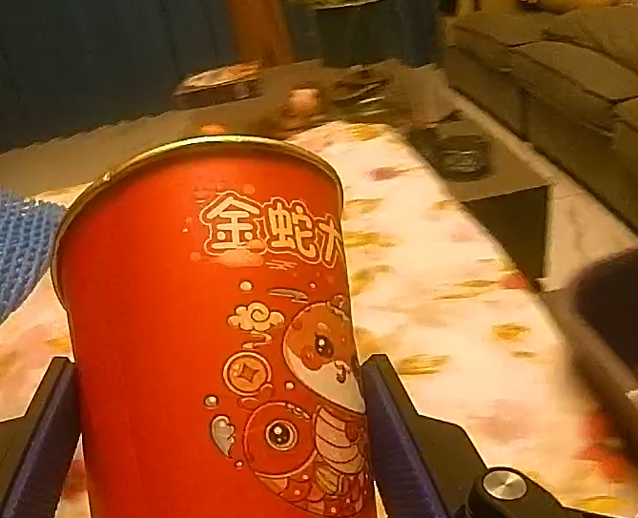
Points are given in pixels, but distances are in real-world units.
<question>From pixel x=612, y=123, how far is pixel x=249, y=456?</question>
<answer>about 61.2 inches</answer>
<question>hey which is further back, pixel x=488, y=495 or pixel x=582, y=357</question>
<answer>pixel x=582, y=357</answer>
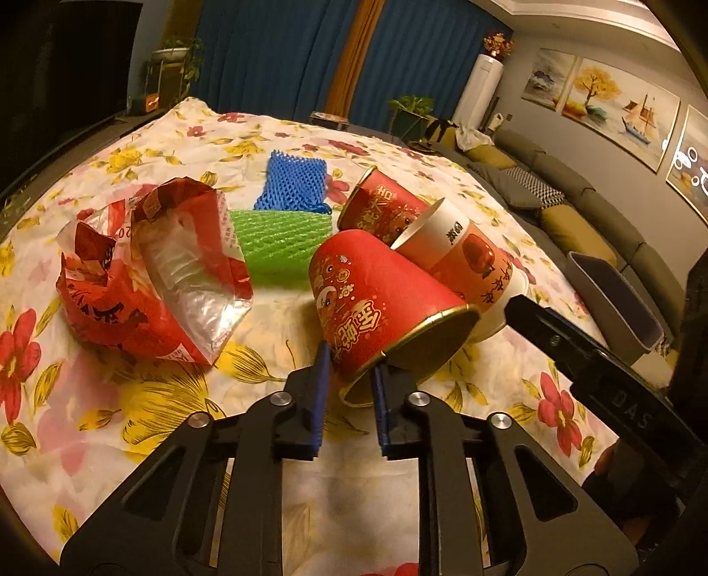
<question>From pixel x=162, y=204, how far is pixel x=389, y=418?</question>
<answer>about 5.1 inches</answer>
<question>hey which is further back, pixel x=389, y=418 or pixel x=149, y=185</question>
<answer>pixel x=149, y=185</answer>
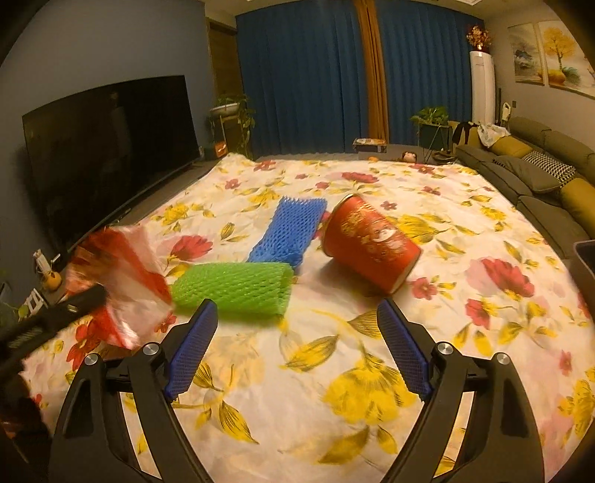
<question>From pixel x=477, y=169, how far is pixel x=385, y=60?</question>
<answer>about 73.5 inches</answer>
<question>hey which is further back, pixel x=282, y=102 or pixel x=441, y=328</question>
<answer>pixel x=282, y=102</answer>
